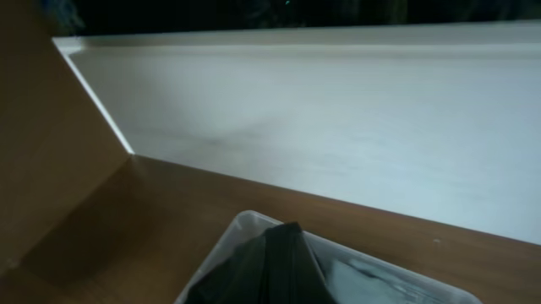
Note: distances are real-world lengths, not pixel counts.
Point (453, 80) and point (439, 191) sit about 238 millimeters from each other.
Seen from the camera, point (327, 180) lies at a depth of 644 millimeters.
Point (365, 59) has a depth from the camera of 424 millimeters.
